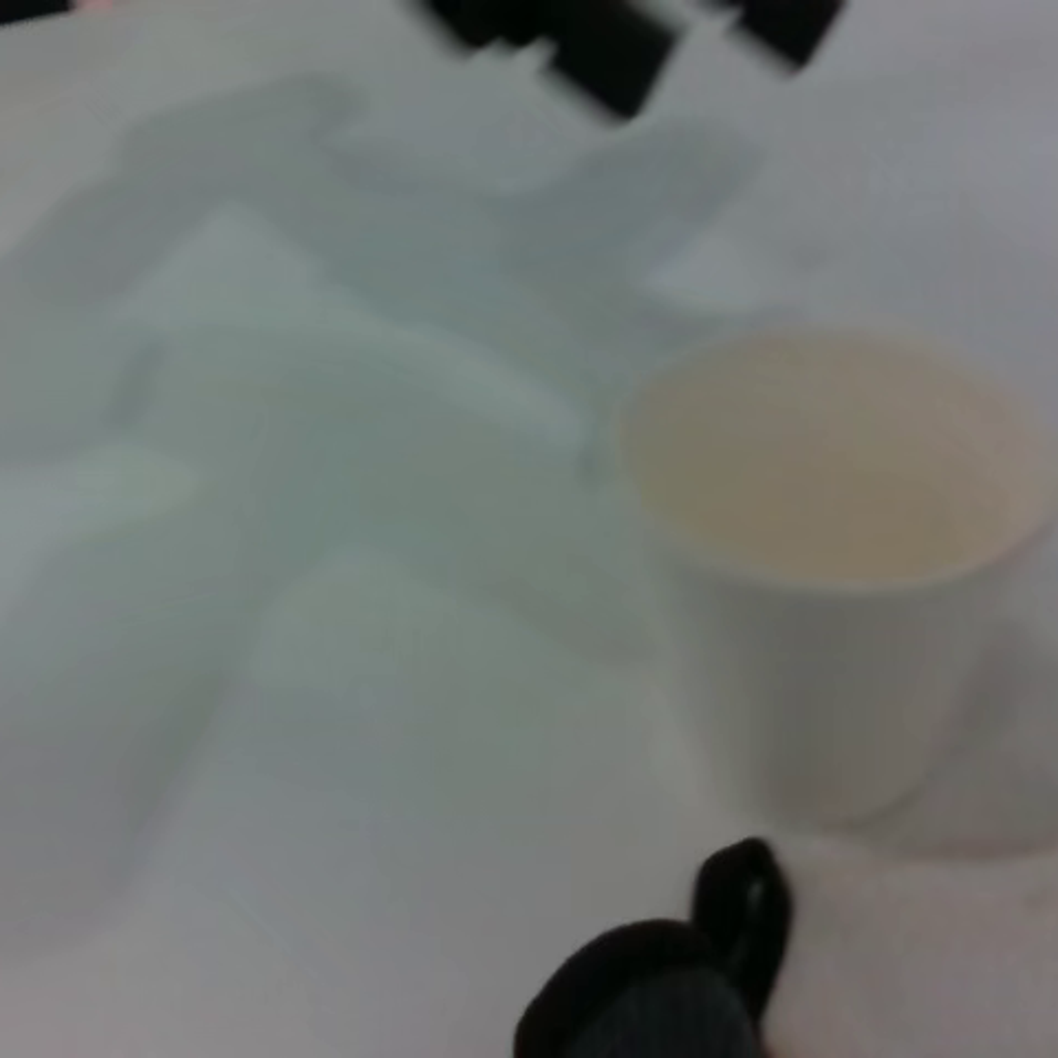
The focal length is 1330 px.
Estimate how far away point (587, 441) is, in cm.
36.6
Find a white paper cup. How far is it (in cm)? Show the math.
Location: (847, 494)
Edges: (810, 332), (907, 791)
Size in pixels = √((907 - 810)² + (791 - 332)²) = 469 px
Physical size ≈ 9.4 cm
Distance from the camera = focal length × physical size / size in pixels = 1330 × 9.4 / 469 = 26.7 cm
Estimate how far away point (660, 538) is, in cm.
22.4
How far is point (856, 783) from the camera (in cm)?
25.9
